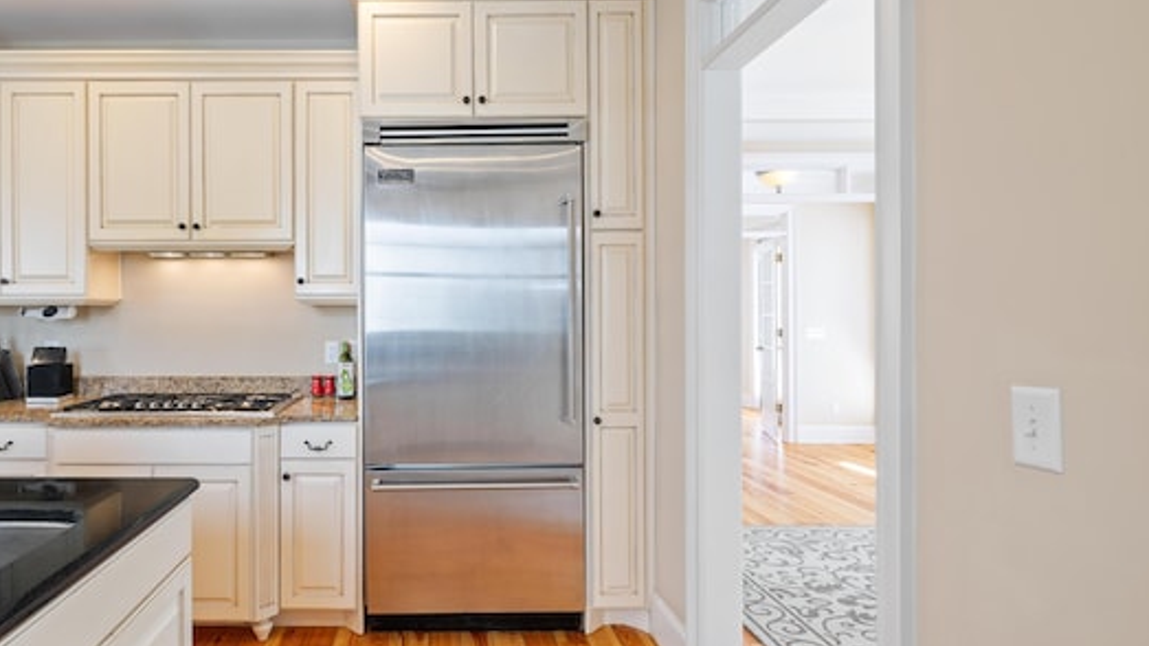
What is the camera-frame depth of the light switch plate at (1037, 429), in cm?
97.6
